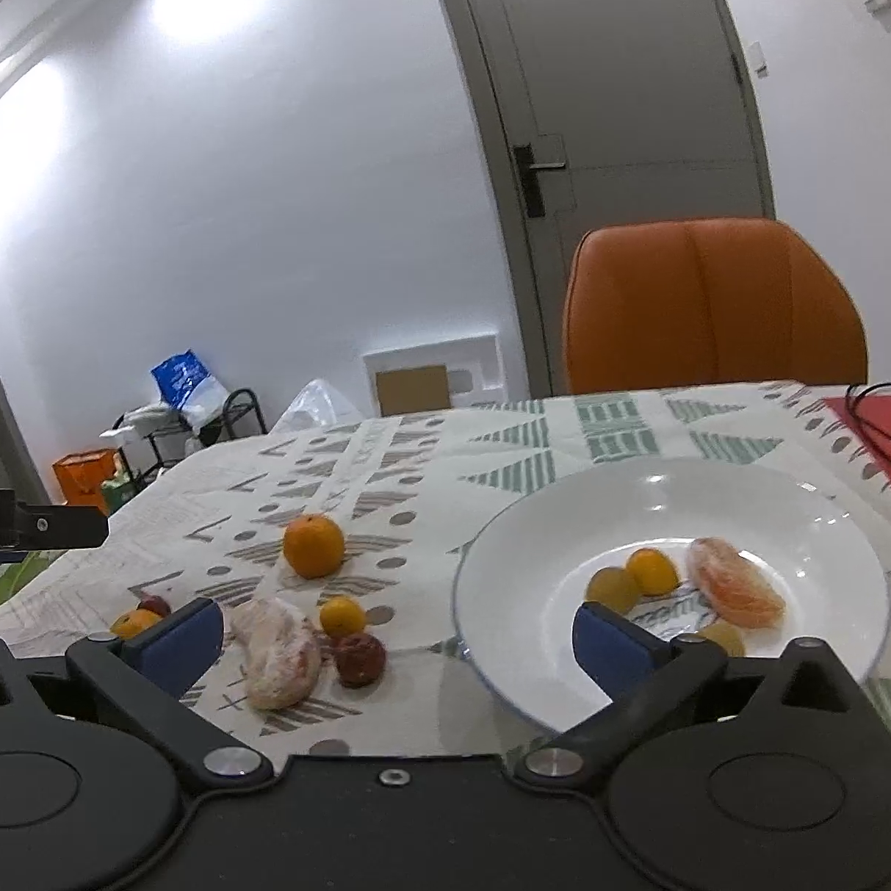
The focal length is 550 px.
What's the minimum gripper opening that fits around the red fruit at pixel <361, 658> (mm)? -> 26mm
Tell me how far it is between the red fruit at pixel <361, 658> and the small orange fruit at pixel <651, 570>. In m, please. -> 0.146m
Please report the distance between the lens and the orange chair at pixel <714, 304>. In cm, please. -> 67.6cm
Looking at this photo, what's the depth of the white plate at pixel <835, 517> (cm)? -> 21.0cm
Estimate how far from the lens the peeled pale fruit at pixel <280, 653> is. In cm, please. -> 26.4cm
